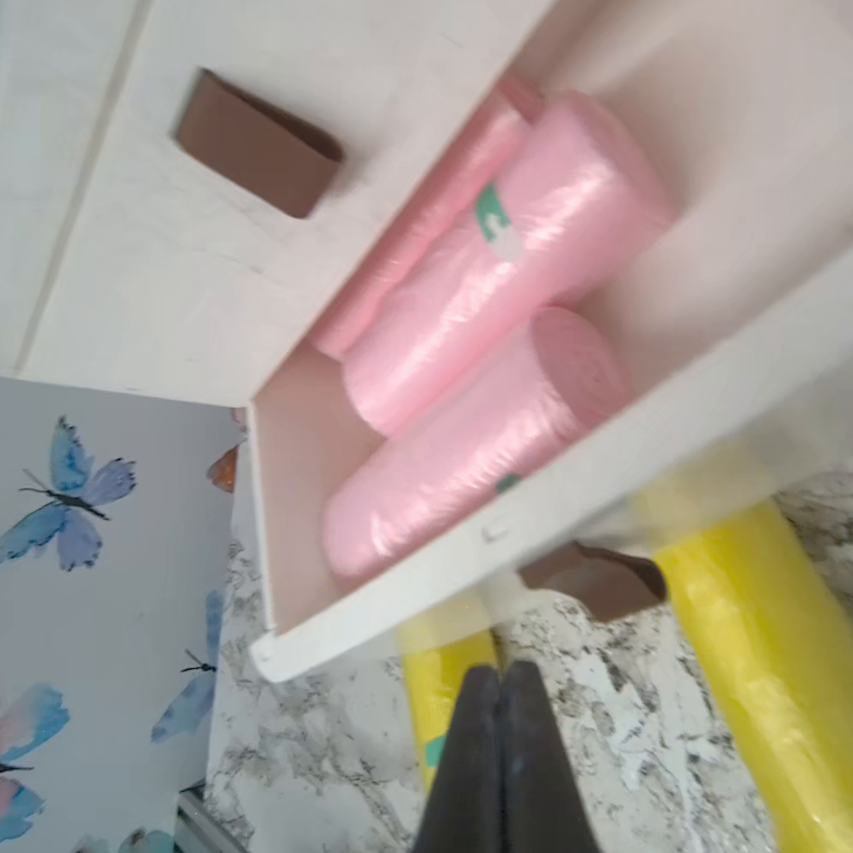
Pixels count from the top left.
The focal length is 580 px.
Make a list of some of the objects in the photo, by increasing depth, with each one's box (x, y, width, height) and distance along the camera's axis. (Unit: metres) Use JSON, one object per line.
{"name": "pink plastic bag roll", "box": [322, 308, 307, 275], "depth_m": 0.165}
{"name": "pink plastic bag roll", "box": [343, 93, 332, 344], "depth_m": 0.166}
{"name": "pink plastic bag roll", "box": [309, 76, 234, 284], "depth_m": 0.193}
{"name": "yellow plastic bag roll", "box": [403, 630, 95, 161], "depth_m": 0.293}

